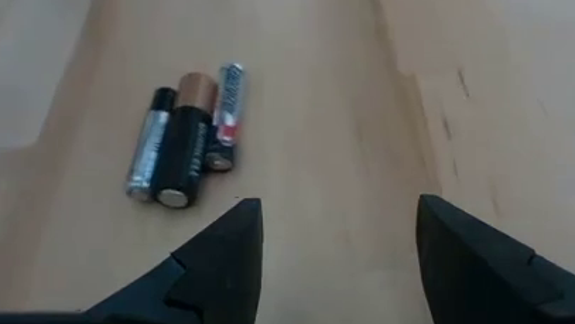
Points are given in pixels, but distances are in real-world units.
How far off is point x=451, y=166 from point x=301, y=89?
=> 2.4 inches.
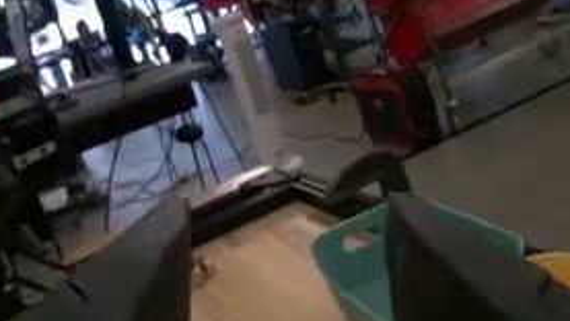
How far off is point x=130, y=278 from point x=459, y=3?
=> 143.5 inches.
